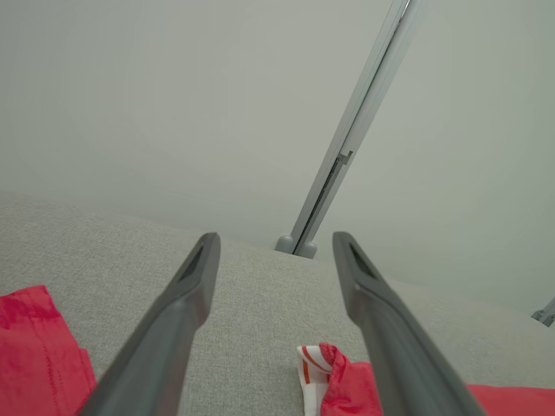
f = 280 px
**The point at (459, 279) is further than the point at (285, 324) by how much? Answer in a sentence.**
The point at (459, 279) is 61.7 cm farther back.

**Distance of the point at (536, 88) from the lens? Tell me briefly.**
Roughly 65.9 cm from the viewpoint.

**What's the distance between the point at (28, 279) and the point at (358, 126)? Tell me briefly.**
~63.4 cm

**If I'm looking through this camera, how far away is the point at (28, 279)? Answer in a sentence.**
Its depth is about 22.5 cm.

**How far do you reckon the point at (285, 324) is from the point at (477, 335)? Tell me briefly.**
Around 30.1 cm.

**i need the depth for the point at (358, 126)
Tell me briefly.**
66.2 cm or so.

**Is the point at (362, 226) in front of the point at (477, 335), as seen from the camera?**
no

**The point at (459, 279) to the point at (362, 226), how far? Answer in a sentence.**
It's about 41.4 cm.

